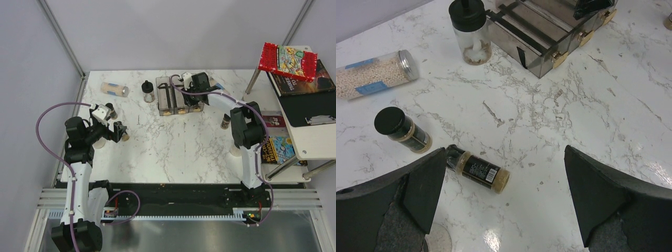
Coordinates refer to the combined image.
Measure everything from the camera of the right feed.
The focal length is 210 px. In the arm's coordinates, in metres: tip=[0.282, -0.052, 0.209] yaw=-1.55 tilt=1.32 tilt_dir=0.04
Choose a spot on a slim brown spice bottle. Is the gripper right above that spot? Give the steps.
Slim brown spice bottle: at (478, 169)
Spot straight below the gripper: (516, 191)
Offset right in the image ≈ -0.055 m
Offset up in the image ≈ 0.028 m
Image right, in the arm's axes = (cos(yaw), sin(yaw)) = (cos(-1.55), sin(-1.55)) = (0.021, -1.000)
Image up, in the arm's axes = (-sin(yaw), cos(yaw)) = (1.000, 0.021)
Move = offset right × image right + offset up × image up = -0.055 × (0.021, -1.000) + 0.028 × (1.000, 0.021) = (0.027, 0.056) m
Goal = tip + move = (0.282, -0.052) + (0.027, 0.056) = (0.309, 0.004) m
Length of the move = √(0.027² + 0.056²) = 0.062 m
Lined up (within 0.02 m)? 0.062 ≥ 0.02, so no
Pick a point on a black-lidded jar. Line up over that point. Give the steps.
Black-lidded jar: at (470, 29)
Spot straight below the gripper: (516, 191)
Offset right in the image ≈ -0.068 m
Offset up in the image ≈ 0.251 m
Image right, in the arm's axes = (cos(yaw), sin(yaw)) = (cos(-1.55), sin(-1.55)) = (0.021, -1.000)
Image up, in the arm's axes = (-sin(yaw), cos(yaw)) = (1.000, 0.021)
Move = offset right × image right + offset up × image up = -0.068 × (0.021, -1.000) + 0.251 × (1.000, 0.021) = (0.250, 0.073) m
Goal = tip + move = (0.282, -0.052) + (0.250, 0.073) = (0.532, 0.021) m
Length of the move = √(0.250² + 0.073²) = 0.260 m
Lined up already (within 0.02 m)? 0.260 ≥ 0.02, so no
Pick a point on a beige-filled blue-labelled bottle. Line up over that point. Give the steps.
Beige-filled blue-labelled bottle: at (372, 79)
Spot straight below the gripper: (516, 191)
Offset right in the image ≈ -0.261 m
Offset up in the image ≈ 0.197 m
Image right, in the arm's axes = (cos(yaw), sin(yaw)) = (cos(-1.55), sin(-1.55)) = (0.021, -1.000)
Image up, in the arm's axes = (-sin(yaw), cos(yaw)) = (1.000, 0.021)
Move = offset right × image right + offset up × image up = -0.261 × (0.021, -1.000) + 0.197 × (1.000, 0.021) = (0.192, 0.265) m
Goal = tip + move = (0.282, -0.052) + (0.192, 0.265) = (0.474, 0.213) m
Length of the move = √(0.192² + 0.265²) = 0.327 m
Lined up already (within 0.02 m)? 0.327 ≥ 0.02, so no
